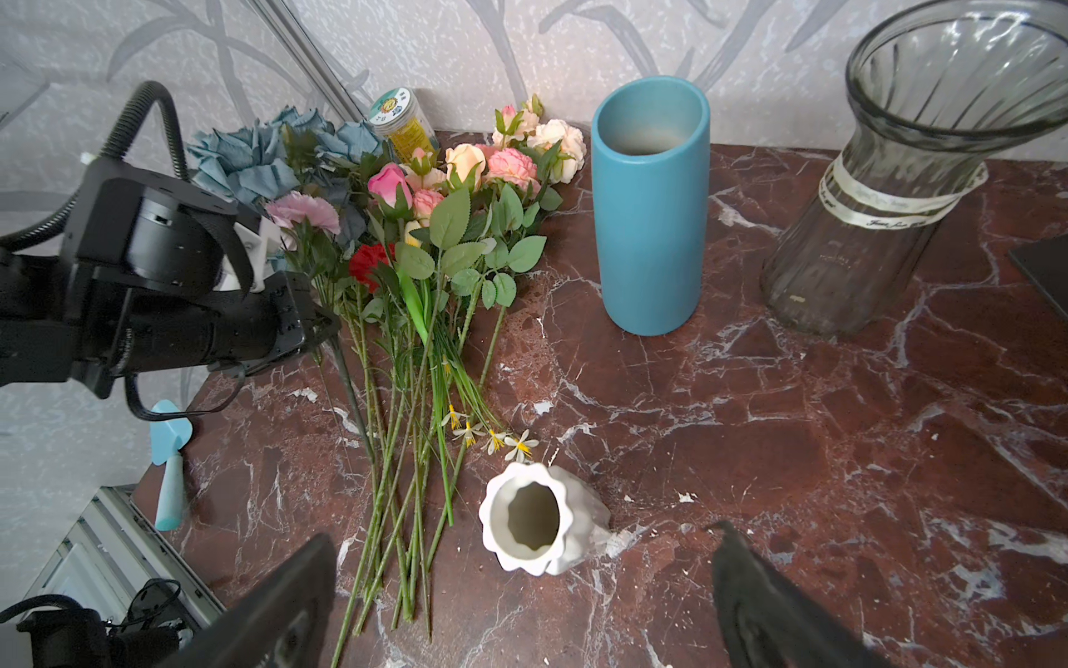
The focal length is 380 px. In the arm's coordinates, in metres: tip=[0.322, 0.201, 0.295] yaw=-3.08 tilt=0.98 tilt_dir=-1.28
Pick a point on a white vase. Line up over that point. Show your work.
White vase: at (578, 543)
Spot straight below the gripper: (624, 547)
Offset right in the image ≈ -0.010 m
Offset up in the image ≈ 0.002 m
Image right, in the arm's axes = (cos(yaw), sin(yaw)) = (cos(-3.08), sin(-3.08)) = (-0.998, -0.062)
Image up, in the arm's axes = (-sin(yaw), cos(yaw)) = (0.062, -0.998)
Move = offset right · image right + offset up · image up = -0.010 · (-0.998, -0.062) + 0.002 · (0.062, -0.998) = (0.010, -0.001) m
New position = tip + move = (0.322, 0.201) + (0.010, -0.001) = (0.332, 0.200) m
Length of the move = √(0.010² + (-0.001)²) = 0.010 m
Lined up to begin with (within 0.02 m)? 0.010 < 0.02, so yes
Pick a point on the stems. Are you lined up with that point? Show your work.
Stems: at (398, 404)
Spot straight below the gripper: (624, 547)
Offset right in the image ≈ -0.261 m
Offset up in the image ≈ 0.145 m
Image right, in the arm's axes = (cos(yaw), sin(yaw)) = (cos(-3.08), sin(-3.08)) = (-0.998, -0.062)
Image up, in the arm's axes = (-sin(yaw), cos(yaw)) = (0.062, -0.998)
Move = offset right · image right + offset up · image up = -0.261 · (-0.998, -0.062) + 0.145 · (0.062, -0.998) = (0.269, -0.129) m
New position = tip + move = (0.322, 0.201) + (0.269, -0.129) = (0.591, 0.072) m
Length of the move = √(0.269² + (-0.129)²) = 0.298 m
Lined up (within 0.02 m)? 0.298 ≥ 0.02, so no
